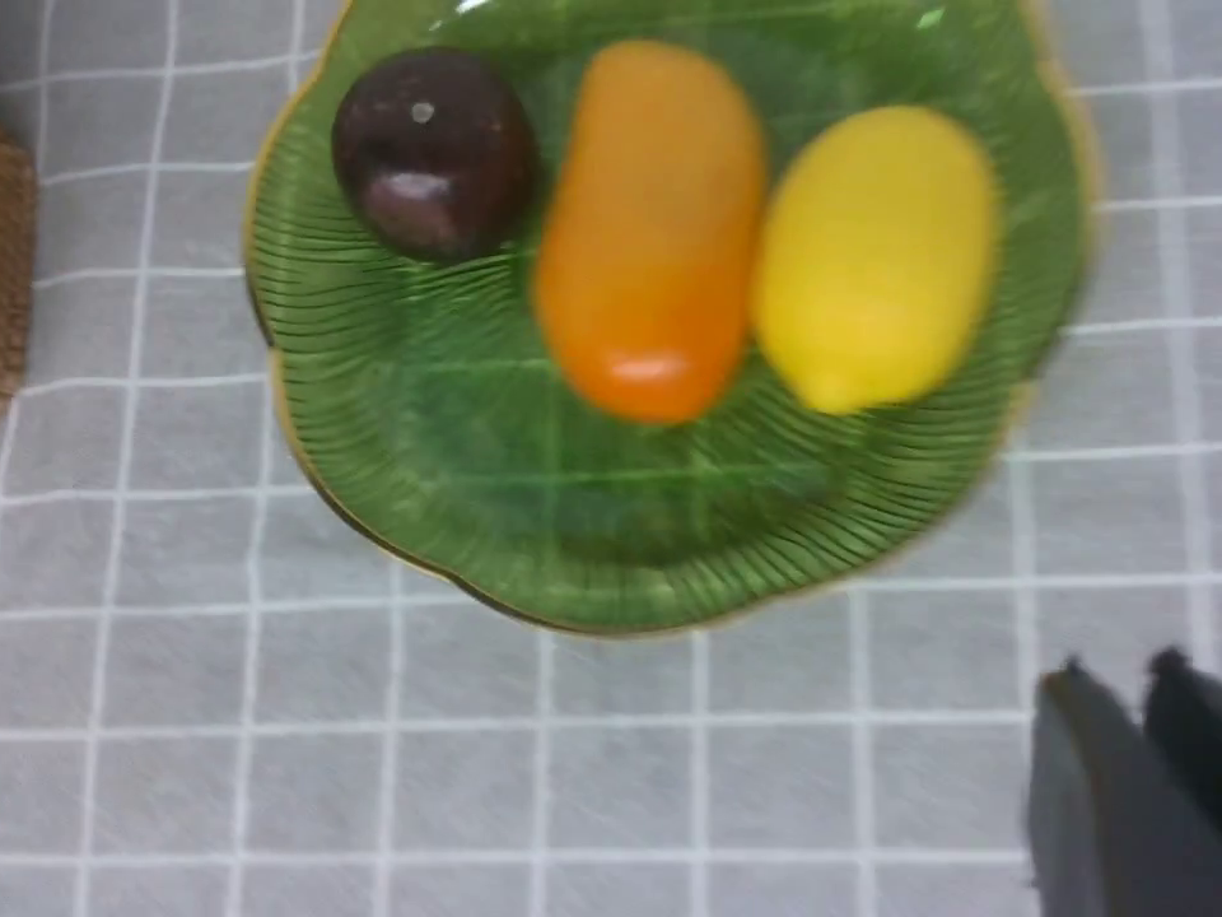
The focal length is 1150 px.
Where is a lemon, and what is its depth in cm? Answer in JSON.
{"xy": [882, 214], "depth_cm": 30.6}
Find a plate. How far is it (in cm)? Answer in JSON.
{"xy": [618, 530], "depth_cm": 35.9}
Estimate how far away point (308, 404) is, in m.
0.354
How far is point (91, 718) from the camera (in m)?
0.373
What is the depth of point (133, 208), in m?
0.410
